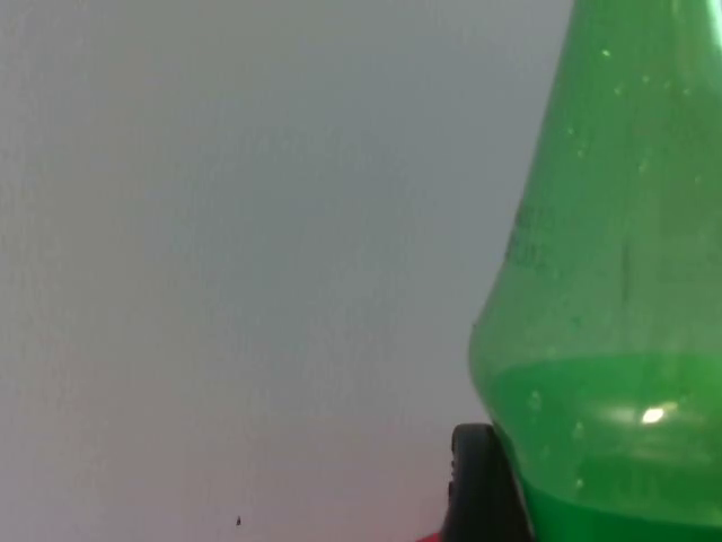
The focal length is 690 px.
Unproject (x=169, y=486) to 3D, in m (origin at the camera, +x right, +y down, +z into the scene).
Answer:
(-0.063, 0.065, 0.224)

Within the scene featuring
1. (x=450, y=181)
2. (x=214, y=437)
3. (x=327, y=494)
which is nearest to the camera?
(x=214, y=437)

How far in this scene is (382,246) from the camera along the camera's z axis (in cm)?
27.9

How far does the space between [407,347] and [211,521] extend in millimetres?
105

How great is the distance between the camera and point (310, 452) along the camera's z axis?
0.26 metres

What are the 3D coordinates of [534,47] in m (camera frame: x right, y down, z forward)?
(0.081, -0.113, 0.336)

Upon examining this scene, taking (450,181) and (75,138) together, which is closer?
(75,138)

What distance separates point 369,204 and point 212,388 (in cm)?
9.4

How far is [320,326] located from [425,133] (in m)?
0.09

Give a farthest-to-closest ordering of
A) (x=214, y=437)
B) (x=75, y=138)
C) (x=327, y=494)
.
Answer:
1. (x=327, y=494)
2. (x=214, y=437)
3. (x=75, y=138)

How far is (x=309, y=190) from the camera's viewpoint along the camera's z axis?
9.89 inches

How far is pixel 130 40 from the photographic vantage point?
0.663 feet

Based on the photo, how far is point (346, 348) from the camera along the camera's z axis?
0.27m

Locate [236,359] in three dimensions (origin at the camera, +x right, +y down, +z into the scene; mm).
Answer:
(-44, 26, 237)

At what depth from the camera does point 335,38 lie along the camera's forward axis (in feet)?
0.83

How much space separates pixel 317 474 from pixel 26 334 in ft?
0.40

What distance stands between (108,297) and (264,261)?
0.06 metres

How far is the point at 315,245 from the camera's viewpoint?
0.26 meters

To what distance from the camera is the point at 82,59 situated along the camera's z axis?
0.19 metres

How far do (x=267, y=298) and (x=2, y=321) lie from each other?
0.279 ft

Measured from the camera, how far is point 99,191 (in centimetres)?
19.9

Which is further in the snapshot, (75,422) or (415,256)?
(415,256)

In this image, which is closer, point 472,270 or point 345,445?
point 345,445
